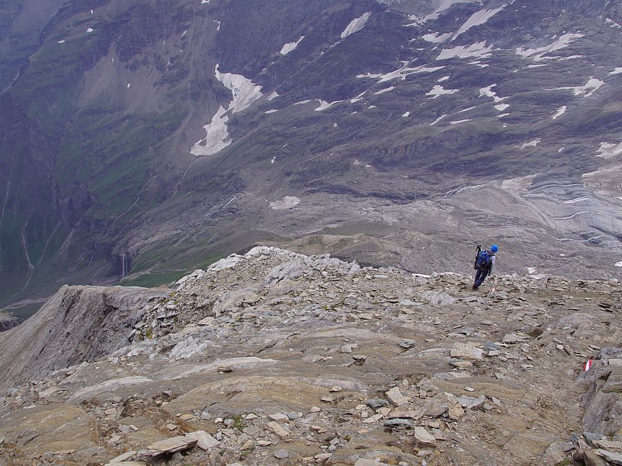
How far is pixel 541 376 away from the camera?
39.7ft

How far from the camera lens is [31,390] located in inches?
626

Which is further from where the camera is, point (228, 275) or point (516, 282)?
point (228, 275)

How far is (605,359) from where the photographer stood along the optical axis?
11.9 m

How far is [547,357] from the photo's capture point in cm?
1317

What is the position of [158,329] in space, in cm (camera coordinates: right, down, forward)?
(-862, 545, 2311)

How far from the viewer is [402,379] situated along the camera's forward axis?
11768 mm

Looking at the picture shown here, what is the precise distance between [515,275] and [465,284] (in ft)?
28.1

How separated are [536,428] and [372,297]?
40.8 ft

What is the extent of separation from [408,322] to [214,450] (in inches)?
430

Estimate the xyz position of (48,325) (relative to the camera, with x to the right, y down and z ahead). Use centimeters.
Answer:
(-2381, 845, 3686)

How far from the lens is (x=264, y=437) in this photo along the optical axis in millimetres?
9201

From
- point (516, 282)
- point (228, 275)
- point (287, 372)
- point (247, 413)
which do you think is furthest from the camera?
point (228, 275)

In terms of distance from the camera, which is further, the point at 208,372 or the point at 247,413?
the point at 208,372

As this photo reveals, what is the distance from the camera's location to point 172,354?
17.2 meters

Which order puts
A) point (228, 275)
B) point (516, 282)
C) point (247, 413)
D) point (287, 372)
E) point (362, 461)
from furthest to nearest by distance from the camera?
point (228, 275)
point (516, 282)
point (287, 372)
point (247, 413)
point (362, 461)

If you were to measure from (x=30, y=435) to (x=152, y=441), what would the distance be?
4088mm

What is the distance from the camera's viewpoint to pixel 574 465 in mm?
7280

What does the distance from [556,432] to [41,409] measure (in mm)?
14395

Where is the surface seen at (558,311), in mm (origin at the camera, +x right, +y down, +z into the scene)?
(10255, 3282, 17572)

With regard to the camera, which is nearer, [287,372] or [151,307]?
[287,372]

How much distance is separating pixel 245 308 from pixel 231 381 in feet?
31.5

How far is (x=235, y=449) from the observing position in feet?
28.7
